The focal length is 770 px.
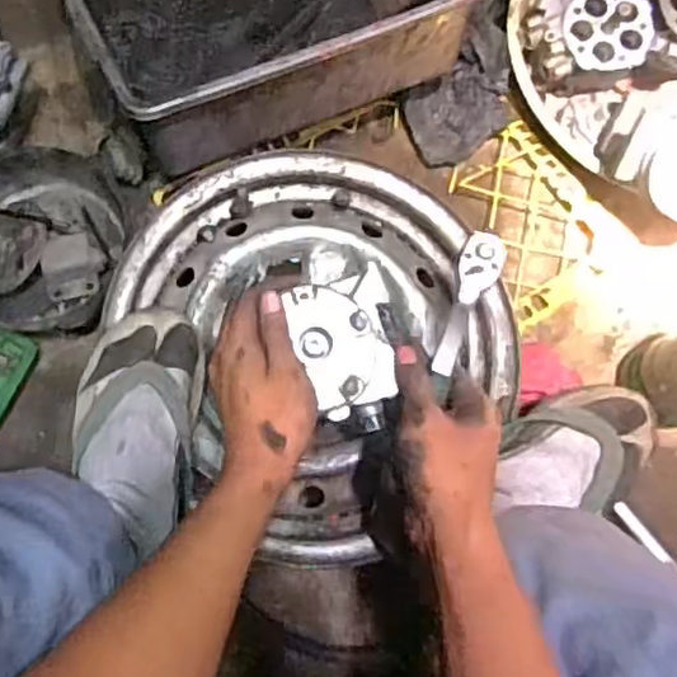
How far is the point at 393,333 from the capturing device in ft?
2.270

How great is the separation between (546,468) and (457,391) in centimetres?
9.3

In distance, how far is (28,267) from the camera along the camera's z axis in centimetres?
75.3

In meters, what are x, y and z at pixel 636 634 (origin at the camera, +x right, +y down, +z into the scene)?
(0.160, 0.158, 0.481)

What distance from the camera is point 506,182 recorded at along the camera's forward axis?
35.09 inches

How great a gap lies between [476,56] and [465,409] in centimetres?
48.7

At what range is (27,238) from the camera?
0.761 meters

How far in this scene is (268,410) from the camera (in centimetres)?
50.6

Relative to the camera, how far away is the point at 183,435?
1.920ft

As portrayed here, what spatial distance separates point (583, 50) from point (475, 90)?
0.392 feet

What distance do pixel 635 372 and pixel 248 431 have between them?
48.2 centimetres

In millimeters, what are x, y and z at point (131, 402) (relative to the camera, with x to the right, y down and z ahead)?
(-158, 45, 579)

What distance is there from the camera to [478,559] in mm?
483

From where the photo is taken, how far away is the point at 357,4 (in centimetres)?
87.8

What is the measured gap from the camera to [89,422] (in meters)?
0.593

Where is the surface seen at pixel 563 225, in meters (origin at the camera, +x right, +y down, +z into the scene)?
(0.239, -0.129, 0.872)

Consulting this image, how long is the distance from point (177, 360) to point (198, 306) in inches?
2.98
